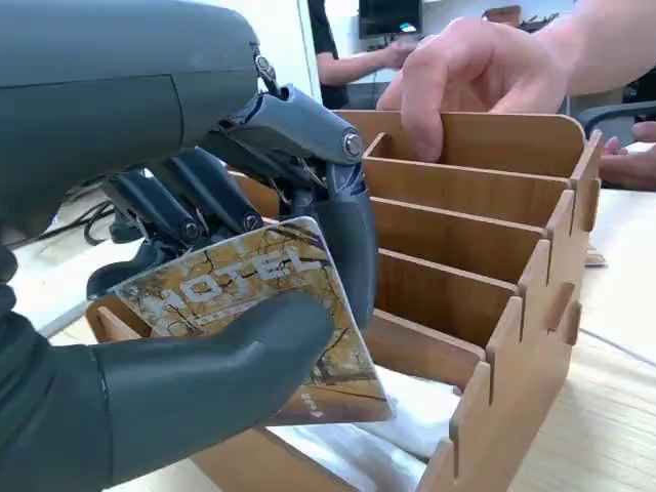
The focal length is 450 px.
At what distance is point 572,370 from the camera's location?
0.818ft

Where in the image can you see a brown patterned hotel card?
(235, 283)

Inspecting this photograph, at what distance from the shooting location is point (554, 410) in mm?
228

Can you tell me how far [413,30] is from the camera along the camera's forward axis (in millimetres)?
2914

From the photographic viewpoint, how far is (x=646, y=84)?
1.60 metres
